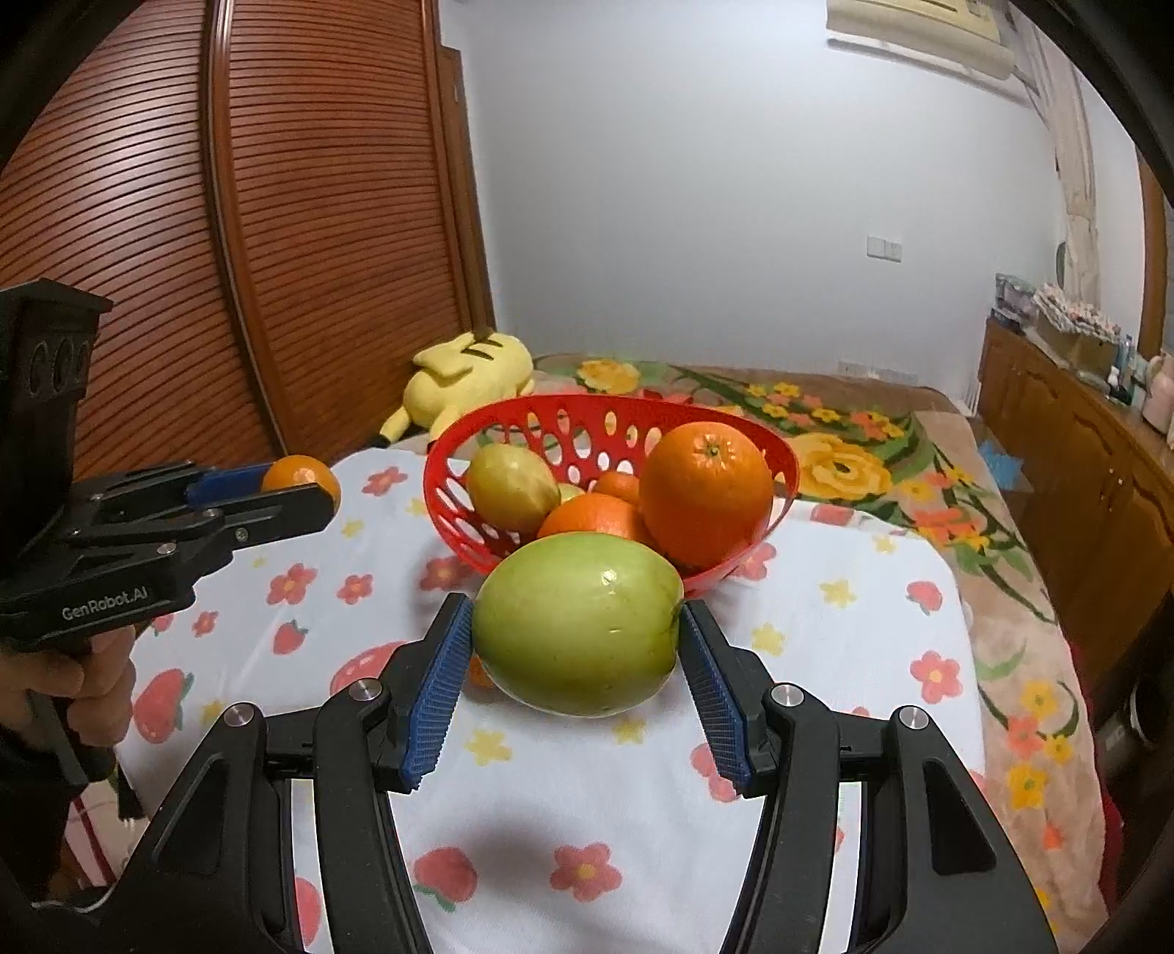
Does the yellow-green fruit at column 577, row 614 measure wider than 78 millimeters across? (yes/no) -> No.
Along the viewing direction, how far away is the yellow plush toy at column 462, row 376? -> 42.3 inches.
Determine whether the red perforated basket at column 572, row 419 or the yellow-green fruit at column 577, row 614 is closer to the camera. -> The yellow-green fruit.
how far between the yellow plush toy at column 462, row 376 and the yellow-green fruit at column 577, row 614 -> 41.8 inches.
